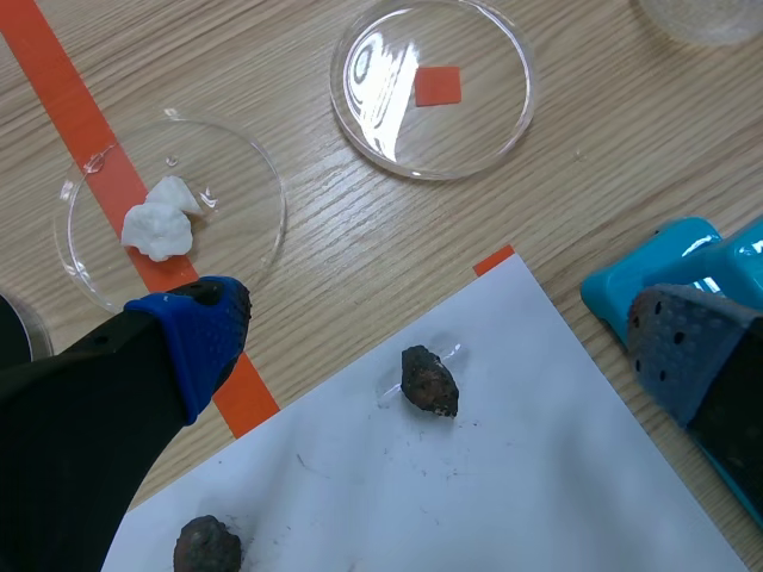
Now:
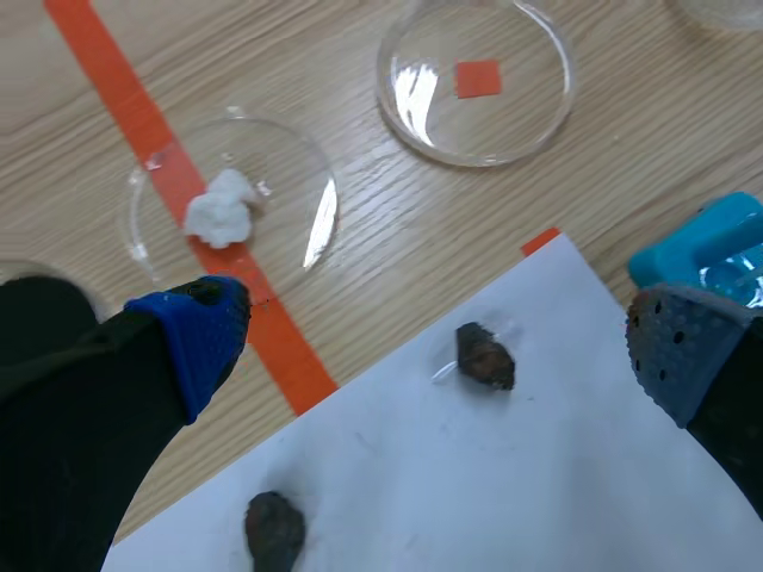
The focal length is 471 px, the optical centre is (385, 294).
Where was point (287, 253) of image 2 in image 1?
[232, 267]
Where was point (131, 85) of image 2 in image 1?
[69, 79]
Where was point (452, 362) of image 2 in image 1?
[397, 385]
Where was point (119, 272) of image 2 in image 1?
[53, 282]
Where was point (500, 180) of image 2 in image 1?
[455, 195]
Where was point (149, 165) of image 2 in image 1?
[87, 168]
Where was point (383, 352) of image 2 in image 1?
[327, 372]
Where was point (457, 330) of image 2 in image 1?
[403, 353]
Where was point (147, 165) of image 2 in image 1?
[85, 167]
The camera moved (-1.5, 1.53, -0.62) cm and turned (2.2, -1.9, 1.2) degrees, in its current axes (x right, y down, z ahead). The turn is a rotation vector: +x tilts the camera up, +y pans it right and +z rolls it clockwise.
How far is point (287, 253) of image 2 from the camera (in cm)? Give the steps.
In image 1: (232, 267)
Lens distortion: small
Without the rotation = (232, 267) rotated by (-2.2, 1.9, -1.2) degrees = (249, 288)
Disparity in x = 249 − 287 = -38 px
Pixels from centre = 249 − 385 = -136 px
Depth = (focal length × move right − pixels from centre × move ahead) ÷ disparity = (471 × (-1.5) − (-136) × (-0.62)) ÷ (-38) = (-706.5 − 84.32) ÷ (-38) = -790.82 ÷ (-38) = 20.8 cm
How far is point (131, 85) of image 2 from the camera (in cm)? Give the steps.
In image 1: (69, 79)
Lens distortion: small
Without the rotation = (69, 79) rotated by (-2.2, 1.9, -1.2) degrees = (92, 111)
Disparity in x = 92 − 131 = -39 px
Pixels from centre = 92 − 385 = -293 px
Depth = (focal length × move right − pixels from centre × move ahead) ÷ disparity = (471 × (-1.5) − (-293) × (-0.62)) ÷ (-39) = (-706.5 − 181.66) ÷ (-39) = -888.16 ÷ (-39) = 22.8 cm
